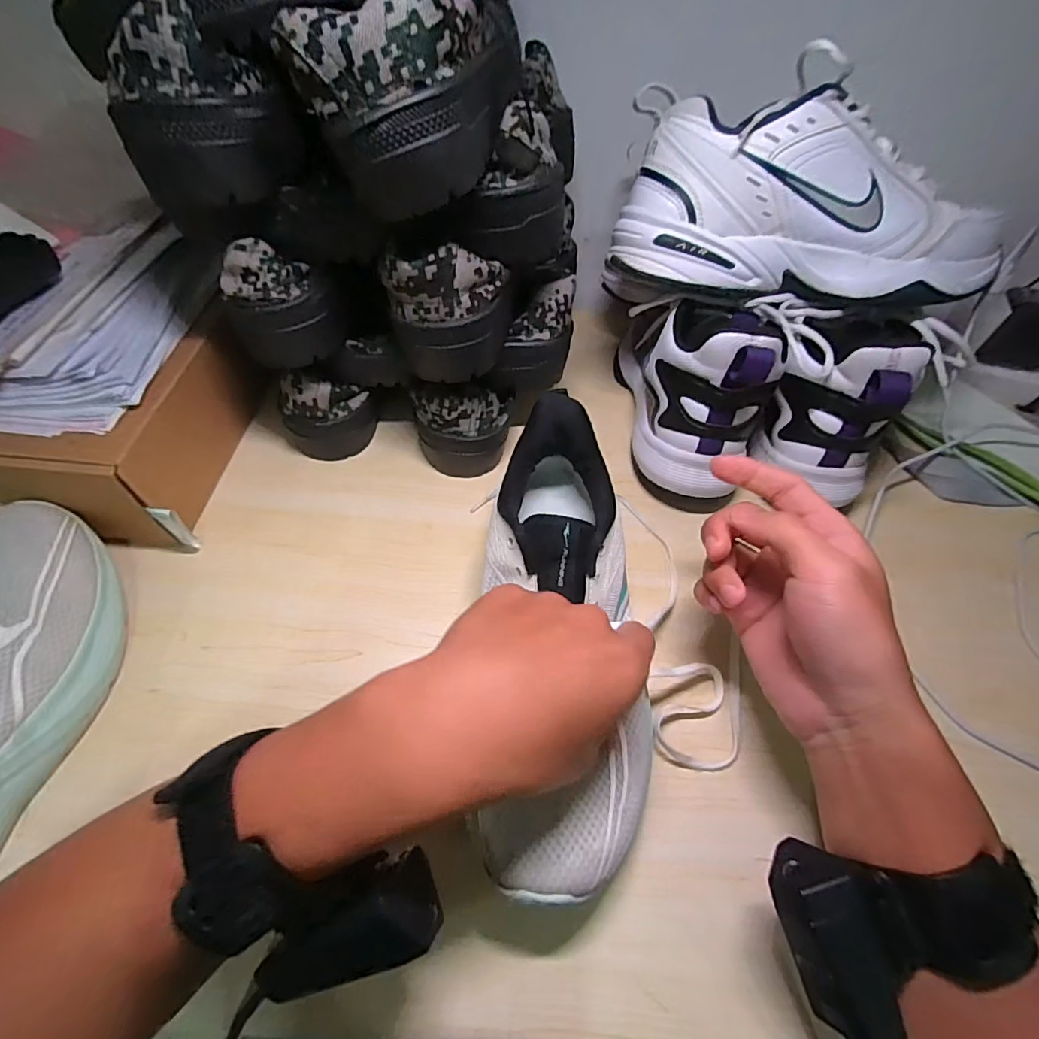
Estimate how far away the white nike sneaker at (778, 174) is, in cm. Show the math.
Edges: (615, 220), (1000, 220)
Physical size across the line of sight ≈ 25.4 cm
Size in pixels = 1000 - 615 = 385 px
Focal length ≈ 500 px
Distance = focal length * physical size / size in pixels = 500 * 25.4 / 385 = 33.0 cm
